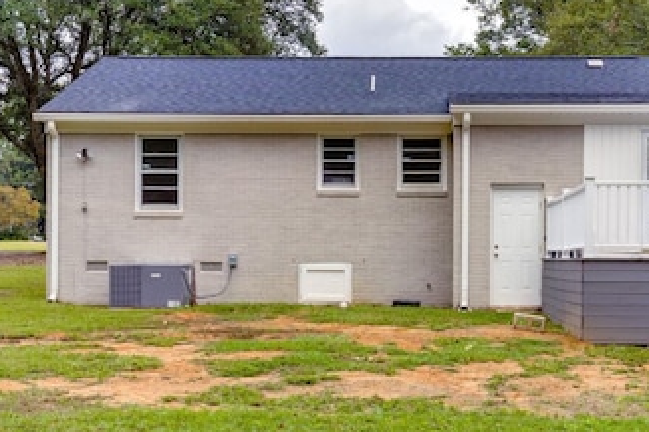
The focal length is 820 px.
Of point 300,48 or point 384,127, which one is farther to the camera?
point 300,48

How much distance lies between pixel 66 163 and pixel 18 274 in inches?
297

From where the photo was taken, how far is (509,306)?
40.3ft

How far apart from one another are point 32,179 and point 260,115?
5763 centimetres

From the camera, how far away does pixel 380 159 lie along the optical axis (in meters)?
13.4

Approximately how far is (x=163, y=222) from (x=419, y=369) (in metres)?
7.40

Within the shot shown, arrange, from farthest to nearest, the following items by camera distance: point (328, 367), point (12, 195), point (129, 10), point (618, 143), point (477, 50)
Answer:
point (12, 195), point (477, 50), point (129, 10), point (618, 143), point (328, 367)

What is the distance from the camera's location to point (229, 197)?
13.7 m

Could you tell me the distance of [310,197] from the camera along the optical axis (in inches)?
531

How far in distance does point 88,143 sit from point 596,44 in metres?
15.5

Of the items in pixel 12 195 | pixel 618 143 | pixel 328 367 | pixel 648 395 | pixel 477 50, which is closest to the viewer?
pixel 648 395

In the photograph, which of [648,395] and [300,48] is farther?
[300,48]

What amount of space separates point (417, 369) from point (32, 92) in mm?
21804

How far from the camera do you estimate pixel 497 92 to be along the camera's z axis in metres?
13.9

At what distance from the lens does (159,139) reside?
13.9 m

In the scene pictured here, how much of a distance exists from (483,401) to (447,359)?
6.07ft

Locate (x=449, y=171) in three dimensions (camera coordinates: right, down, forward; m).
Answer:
(2.04, -0.73, 13.22)

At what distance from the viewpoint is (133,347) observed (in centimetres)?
894

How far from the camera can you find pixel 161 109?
536 inches

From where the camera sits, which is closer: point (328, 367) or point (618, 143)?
point (328, 367)

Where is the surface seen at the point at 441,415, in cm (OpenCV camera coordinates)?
(79, 134, 553)

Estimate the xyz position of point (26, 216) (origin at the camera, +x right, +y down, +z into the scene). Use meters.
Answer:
(-18.86, 0.01, 54.75)

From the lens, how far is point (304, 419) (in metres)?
5.47
